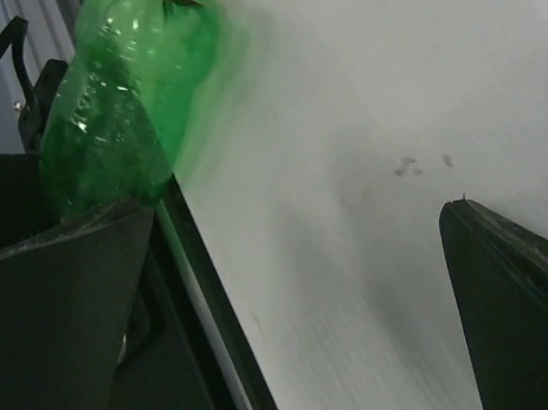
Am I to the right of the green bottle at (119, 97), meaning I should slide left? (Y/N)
Y
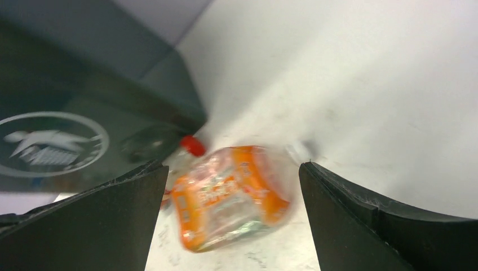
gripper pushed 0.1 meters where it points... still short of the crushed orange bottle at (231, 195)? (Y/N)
N
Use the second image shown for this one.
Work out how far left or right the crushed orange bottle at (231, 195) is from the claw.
For the crushed orange bottle at (231, 195): 0.004 meters left.
